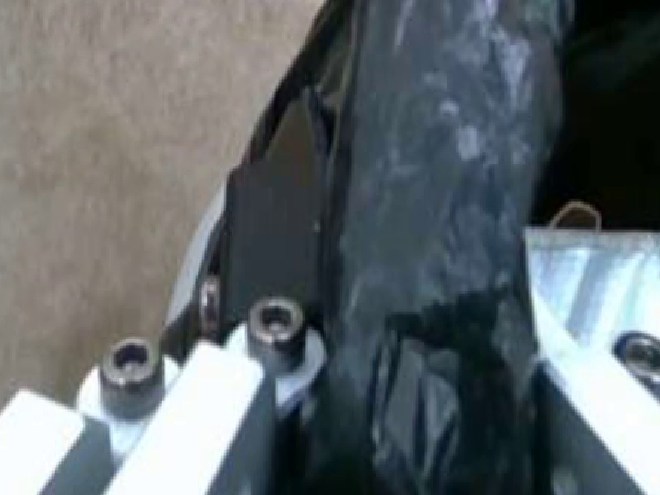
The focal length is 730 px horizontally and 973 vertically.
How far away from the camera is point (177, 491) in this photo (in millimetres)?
72

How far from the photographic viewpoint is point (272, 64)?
0.676m

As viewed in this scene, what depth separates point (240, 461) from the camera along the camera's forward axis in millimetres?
81

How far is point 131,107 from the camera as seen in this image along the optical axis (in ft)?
1.999

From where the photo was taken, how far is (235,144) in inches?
24.71

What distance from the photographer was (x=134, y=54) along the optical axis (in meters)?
0.631
